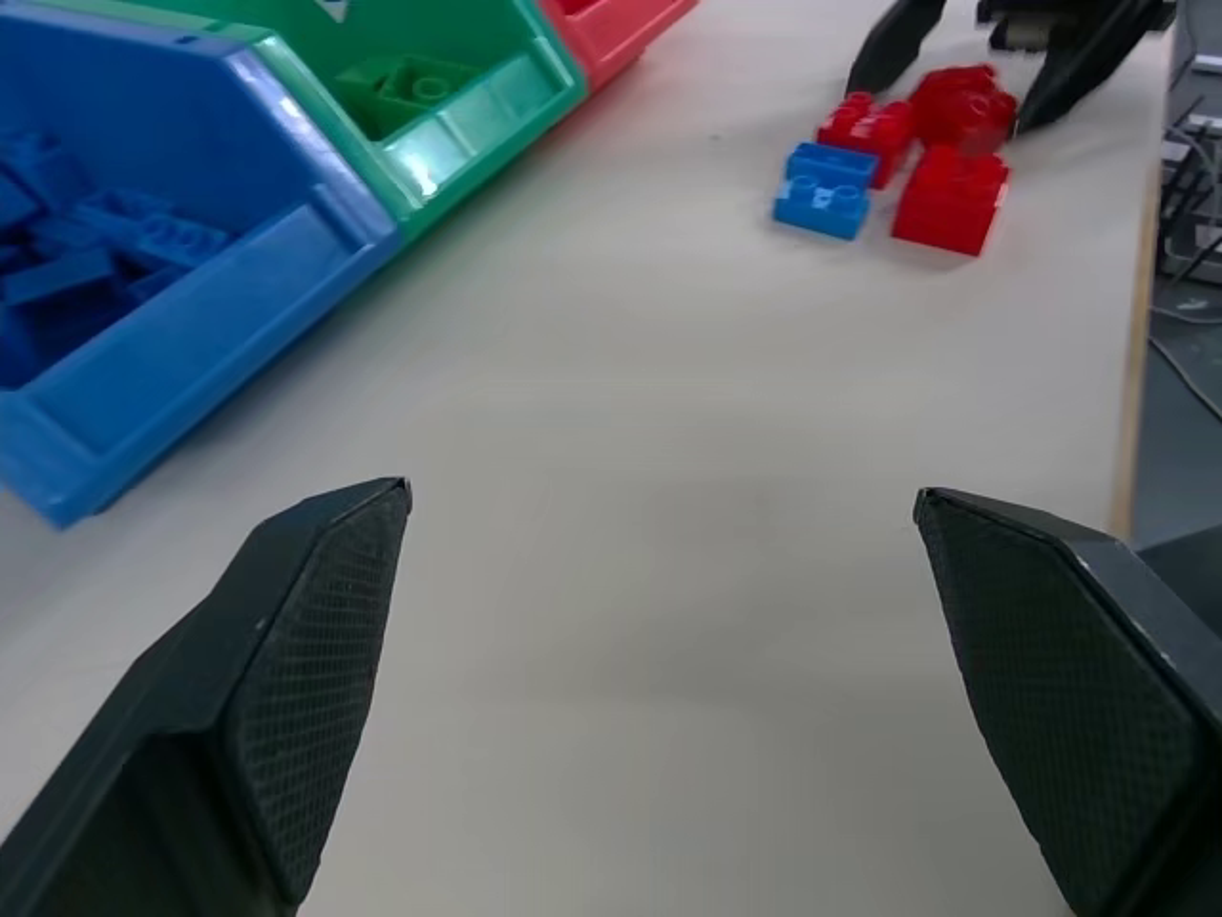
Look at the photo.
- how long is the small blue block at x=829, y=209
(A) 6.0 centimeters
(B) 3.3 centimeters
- (B) 3.3 centimeters
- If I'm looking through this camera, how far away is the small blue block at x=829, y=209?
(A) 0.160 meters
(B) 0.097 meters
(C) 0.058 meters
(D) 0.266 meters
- (D) 0.266 meters
